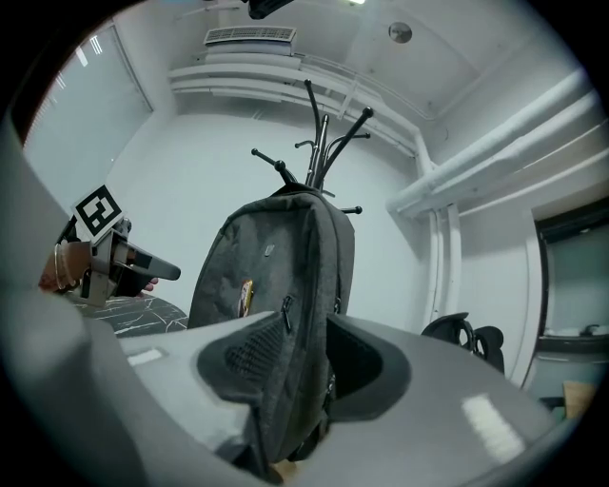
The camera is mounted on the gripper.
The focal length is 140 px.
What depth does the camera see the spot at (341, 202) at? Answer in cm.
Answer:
Depth: 120.5 centimetres.
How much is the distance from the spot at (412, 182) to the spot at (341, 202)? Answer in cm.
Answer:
I'd say 115.7 centimetres.
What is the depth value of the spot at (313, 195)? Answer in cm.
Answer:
Somewhere near 21.2 centimetres.
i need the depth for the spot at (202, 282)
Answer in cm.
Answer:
I'd estimate 25.8 centimetres.
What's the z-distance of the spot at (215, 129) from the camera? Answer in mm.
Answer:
I'd say 1092 millimetres.
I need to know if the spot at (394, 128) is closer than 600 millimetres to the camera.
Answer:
no
